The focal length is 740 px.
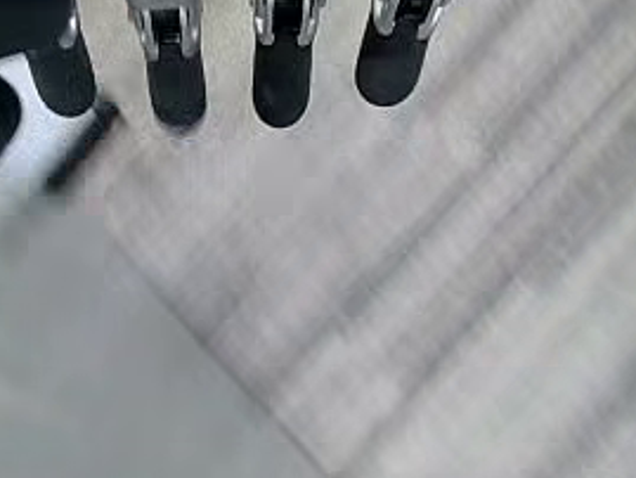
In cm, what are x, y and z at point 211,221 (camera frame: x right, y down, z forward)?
(-10.6, -1.8, 73.0)

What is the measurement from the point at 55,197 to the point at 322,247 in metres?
0.29

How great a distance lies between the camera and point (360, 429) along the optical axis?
613 mm

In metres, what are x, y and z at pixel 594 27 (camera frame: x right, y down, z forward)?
(0.222, -0.172, 0.662)

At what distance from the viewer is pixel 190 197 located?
75.1 centimetres

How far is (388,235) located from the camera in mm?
659

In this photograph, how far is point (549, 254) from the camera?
2.007 feet

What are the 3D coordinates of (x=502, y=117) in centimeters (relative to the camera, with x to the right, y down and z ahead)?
(15.2, -10.2, 66.2)

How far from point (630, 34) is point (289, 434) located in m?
0.42

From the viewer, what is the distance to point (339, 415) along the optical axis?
621 millimetres

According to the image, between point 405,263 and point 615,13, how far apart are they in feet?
0.86

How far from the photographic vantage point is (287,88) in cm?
18.2

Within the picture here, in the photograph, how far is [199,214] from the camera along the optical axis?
2.424ft

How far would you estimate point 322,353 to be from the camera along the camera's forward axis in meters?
0.64

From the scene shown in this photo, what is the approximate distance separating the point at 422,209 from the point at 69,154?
1.179ft

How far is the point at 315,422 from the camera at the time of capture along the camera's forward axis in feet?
2.05
